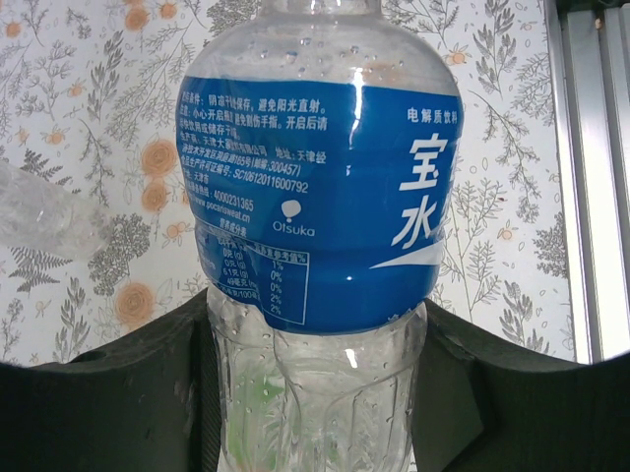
(1) What's the camera's distance to point (401, 104)? Tell me briefly.
Solution: 6.1 cm, roughly.
(2) In this image, is point (173, 35) over 31 cm away from the camera? Write 1 for yes and 0 for no.
Solution: 1
(3) What is the distance between the camera and point (100, 270)? Tell me briefly.
Solution: I'd say 37.8 cm.
(4) I'm wondering how far point (292, 420) is from point (395, 89). Tell me briefly.
Solution: 7.1 cm or so.
(5) What's the z-distance of point (251, 90) from the camera? Tell me briefly.
Solution: Around 6.2 cm.
